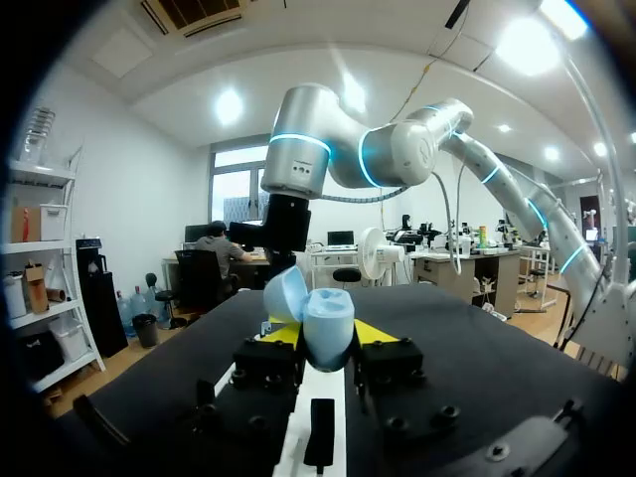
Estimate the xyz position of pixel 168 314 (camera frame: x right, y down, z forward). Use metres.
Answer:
(-1.647, 0.742, 1.611)

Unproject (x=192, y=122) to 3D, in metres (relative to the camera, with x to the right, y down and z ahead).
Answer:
(-1.719, -1.531, 1.922)

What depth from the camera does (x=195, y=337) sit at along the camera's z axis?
31.4cm

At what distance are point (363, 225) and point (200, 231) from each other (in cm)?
216.9

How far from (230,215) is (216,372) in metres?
3.092

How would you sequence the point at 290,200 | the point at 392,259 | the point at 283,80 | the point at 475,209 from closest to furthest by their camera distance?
the point at 290,200, the point at 392,259, the point at 283,80, the point at 475,209

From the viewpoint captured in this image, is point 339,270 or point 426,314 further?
point 339,270

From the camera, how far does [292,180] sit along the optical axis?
268 millimetres

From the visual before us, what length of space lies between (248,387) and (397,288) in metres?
0.664

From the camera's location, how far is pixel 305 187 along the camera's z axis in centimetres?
27.6

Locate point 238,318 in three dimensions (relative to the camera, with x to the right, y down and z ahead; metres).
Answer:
(-0.209, 0.176, 0.435)

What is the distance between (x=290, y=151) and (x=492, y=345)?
16.99 inches

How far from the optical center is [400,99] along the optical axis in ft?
6.411

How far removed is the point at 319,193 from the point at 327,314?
229 millimetres

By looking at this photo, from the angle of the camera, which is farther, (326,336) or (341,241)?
(341,241)

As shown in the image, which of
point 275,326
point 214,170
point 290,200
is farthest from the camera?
point 214,170

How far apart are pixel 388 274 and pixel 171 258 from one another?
2.311 metres

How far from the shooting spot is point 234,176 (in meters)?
2.934

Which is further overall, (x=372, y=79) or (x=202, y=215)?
(x=202, y=215)

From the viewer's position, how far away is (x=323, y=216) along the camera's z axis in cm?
281.0

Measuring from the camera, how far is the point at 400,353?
7.3cm

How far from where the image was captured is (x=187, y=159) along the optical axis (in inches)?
95.39

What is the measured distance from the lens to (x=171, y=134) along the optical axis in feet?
6.517
